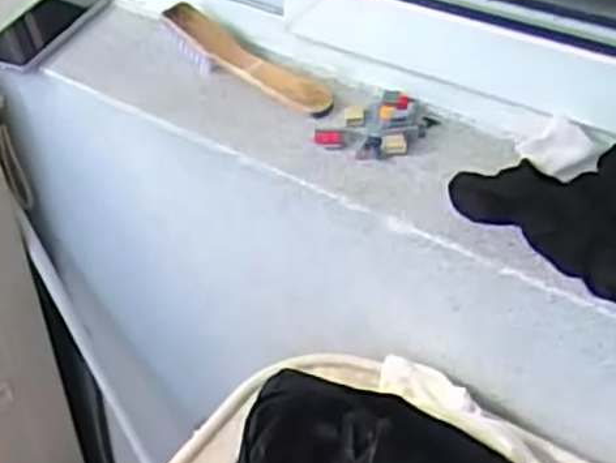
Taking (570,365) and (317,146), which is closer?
(570,365)

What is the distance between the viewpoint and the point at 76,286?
1.028m

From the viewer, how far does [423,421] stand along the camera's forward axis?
24.62 inches

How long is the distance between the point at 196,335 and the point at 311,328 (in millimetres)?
186

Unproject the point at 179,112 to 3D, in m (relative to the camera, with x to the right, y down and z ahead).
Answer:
(-0.117, -0.108, 0.774)

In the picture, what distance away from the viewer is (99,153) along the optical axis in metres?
0.871

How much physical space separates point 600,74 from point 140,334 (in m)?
0.606

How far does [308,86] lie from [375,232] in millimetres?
175

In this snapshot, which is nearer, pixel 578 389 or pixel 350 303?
pixel 578 389

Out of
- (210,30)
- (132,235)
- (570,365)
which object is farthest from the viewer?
(132,235)

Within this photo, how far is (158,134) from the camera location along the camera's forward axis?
78.3cm

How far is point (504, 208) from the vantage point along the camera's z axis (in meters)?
0.662

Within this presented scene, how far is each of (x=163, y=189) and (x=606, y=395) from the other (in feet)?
1.418

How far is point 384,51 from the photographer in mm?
749

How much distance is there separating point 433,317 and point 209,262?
0.823 ft

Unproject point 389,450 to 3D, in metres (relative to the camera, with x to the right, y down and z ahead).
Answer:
(0.054, 0.146, 0.586)

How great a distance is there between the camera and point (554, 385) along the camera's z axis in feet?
2.196

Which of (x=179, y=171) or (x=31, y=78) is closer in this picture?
(x=179, y=171)

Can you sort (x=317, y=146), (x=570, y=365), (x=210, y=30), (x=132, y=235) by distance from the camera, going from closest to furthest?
(x=570, y=365) → (x=317, y=146) → (x=210, y=30) → (x=132, y=235)

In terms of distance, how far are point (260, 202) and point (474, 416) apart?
9.71 inches

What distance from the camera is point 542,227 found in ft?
2.149

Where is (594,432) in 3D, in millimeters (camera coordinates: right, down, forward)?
(214, 150, 670)

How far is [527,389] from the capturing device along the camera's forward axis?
0.686 metres
